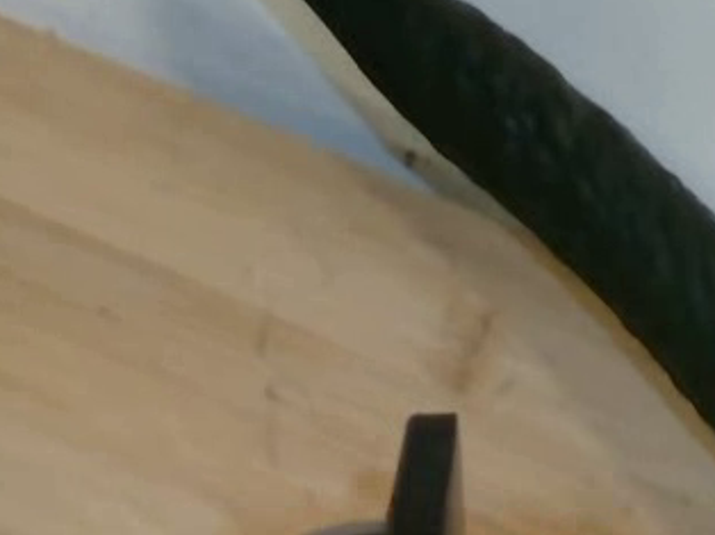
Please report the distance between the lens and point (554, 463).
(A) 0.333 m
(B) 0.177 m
A
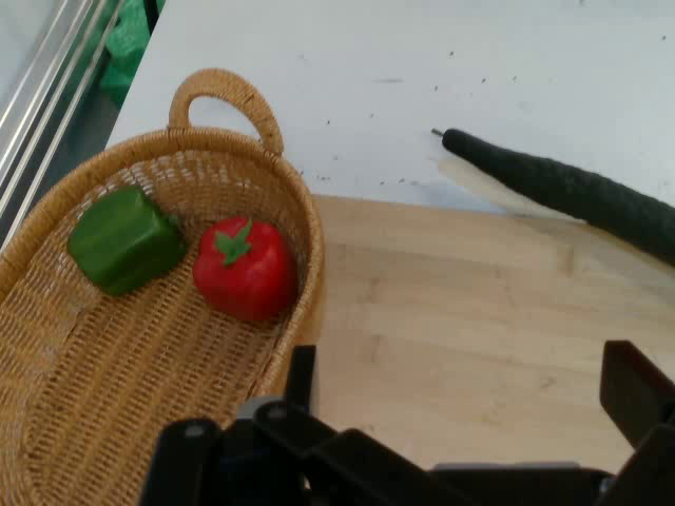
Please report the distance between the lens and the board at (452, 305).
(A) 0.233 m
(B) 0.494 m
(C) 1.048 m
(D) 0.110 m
B
